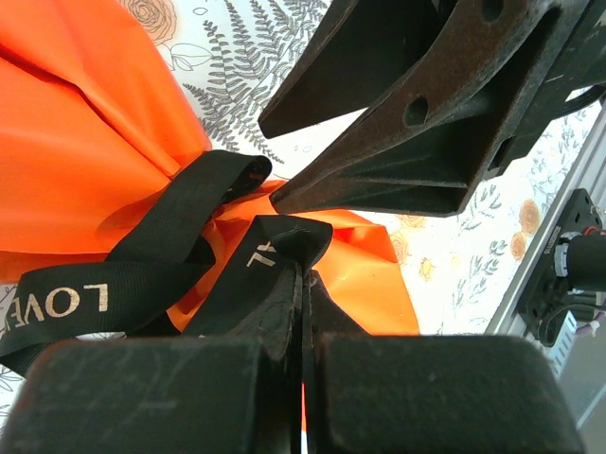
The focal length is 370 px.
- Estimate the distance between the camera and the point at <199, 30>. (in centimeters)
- Roughly 22.8 centimetres.
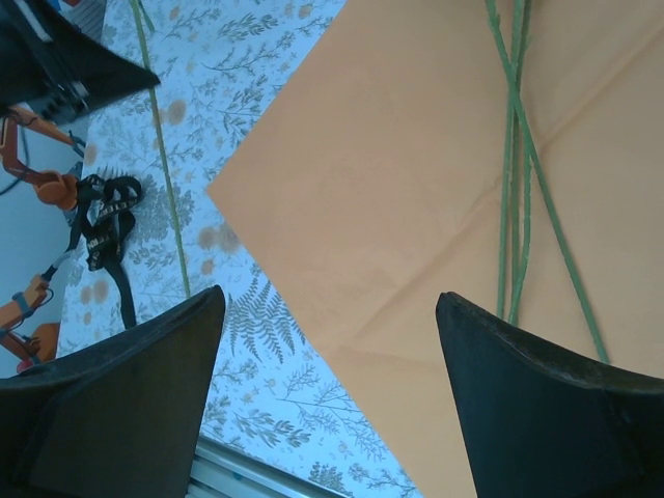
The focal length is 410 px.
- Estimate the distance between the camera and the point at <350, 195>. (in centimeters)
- Roughly 44.0 centimetres.
